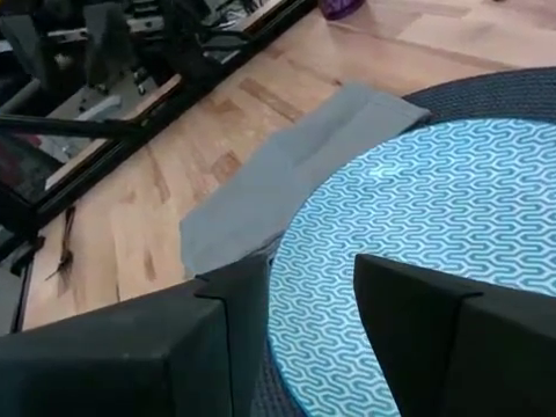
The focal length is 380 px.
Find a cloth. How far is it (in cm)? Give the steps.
Pixel: (233, 227)
Edges: (187, 268), (385, 94)
Span in the image = √((385 - 187)² + (268 - 94)²) = 264 px
Actual span ≈ 23.5 cm
Distance from the camera = focal length · actual span / span in the image = 380 · 23.5 / 264 = 33.8 cm
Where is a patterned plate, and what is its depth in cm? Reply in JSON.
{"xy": [502, 202], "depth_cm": 21.9}
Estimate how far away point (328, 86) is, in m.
0.425
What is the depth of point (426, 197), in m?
0.251
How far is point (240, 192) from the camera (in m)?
0.361
